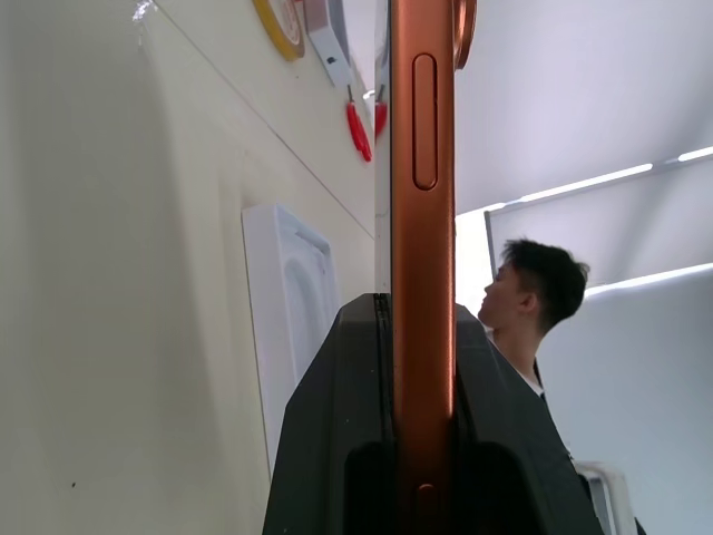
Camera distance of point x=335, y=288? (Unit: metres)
0.367m.
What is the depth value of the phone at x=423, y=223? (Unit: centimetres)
6.3cm.
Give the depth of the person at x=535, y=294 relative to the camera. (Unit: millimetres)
882mm.
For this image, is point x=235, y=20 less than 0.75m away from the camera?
Yes.
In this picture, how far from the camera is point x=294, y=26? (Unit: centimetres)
46.3cm.
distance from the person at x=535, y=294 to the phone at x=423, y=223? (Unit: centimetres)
89.2cm.
